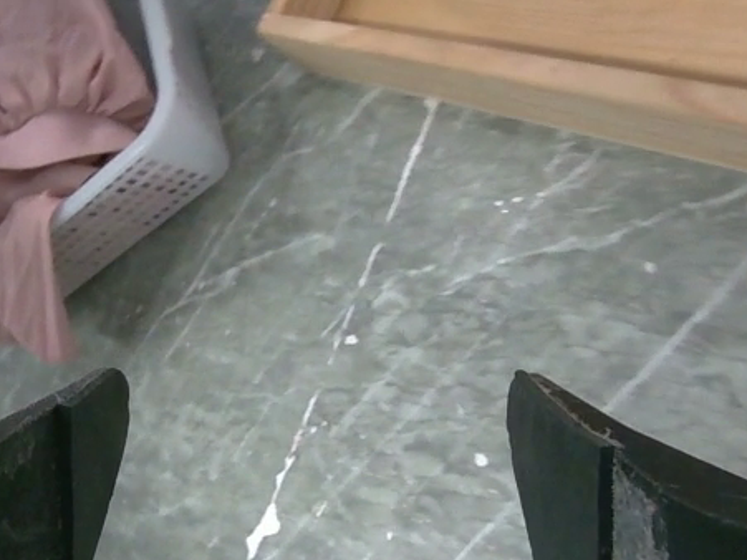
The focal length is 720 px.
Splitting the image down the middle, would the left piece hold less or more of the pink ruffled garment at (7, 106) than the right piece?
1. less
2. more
2.
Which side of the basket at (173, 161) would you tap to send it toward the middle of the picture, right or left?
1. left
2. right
1.
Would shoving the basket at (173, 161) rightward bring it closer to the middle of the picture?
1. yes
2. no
1.
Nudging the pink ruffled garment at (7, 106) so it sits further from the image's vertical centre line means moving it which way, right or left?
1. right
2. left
2.
